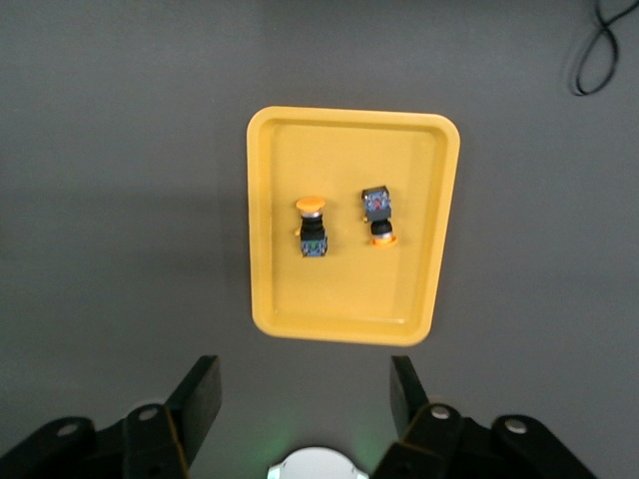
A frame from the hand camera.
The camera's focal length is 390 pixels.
For the log: distance between pixel x=593, y=277 and pixel x=169, y=224? Measure in cm. Leave out the unit.
62.2
From this vantage point, how far off is pixel x=212, y=297? Measure in cm. Leave out the unit.
60.8
Taking 34 centimeters as the threshold, is pixel x=169, y=224 beyond it from the camera? (Y/N)
Y
